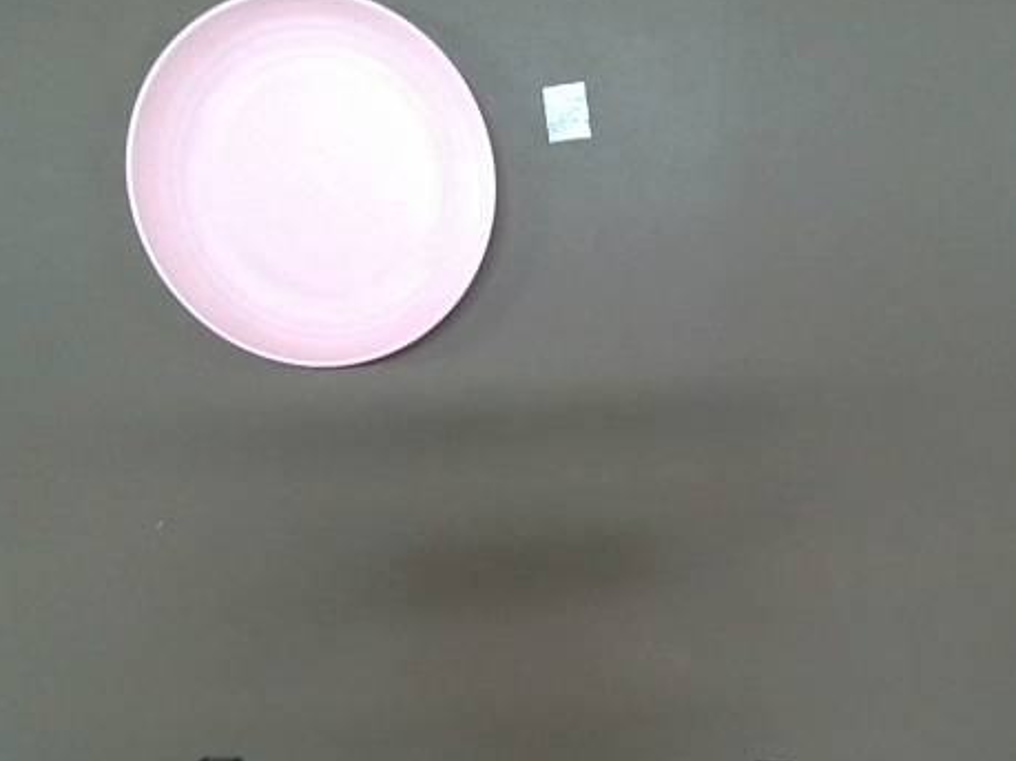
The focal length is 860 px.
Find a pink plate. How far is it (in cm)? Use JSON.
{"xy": [310, 160], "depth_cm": 47.9}
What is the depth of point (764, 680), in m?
0.57
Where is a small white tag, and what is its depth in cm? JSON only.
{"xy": [565, 102], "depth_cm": 48.2}
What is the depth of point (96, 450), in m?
0.52
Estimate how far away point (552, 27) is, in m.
0.47
